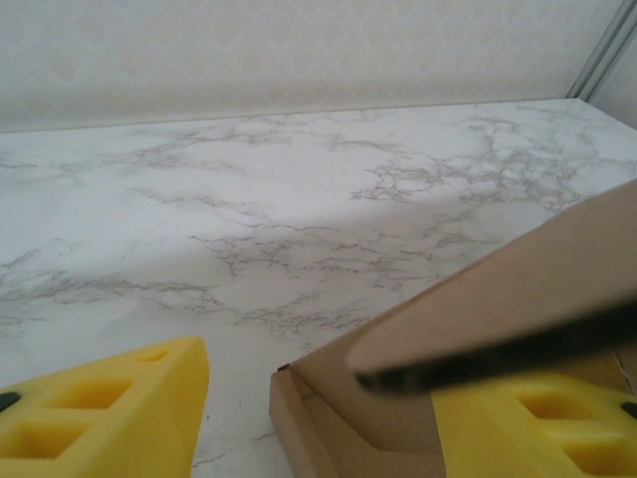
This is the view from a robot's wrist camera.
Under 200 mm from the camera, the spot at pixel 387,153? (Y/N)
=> N
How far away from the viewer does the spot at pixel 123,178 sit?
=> roughly 347 mm
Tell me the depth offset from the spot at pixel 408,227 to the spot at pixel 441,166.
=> roughly 88 mm
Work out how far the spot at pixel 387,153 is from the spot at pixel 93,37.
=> roughly 320 mm
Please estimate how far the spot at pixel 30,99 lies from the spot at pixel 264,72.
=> roughly 244 mm
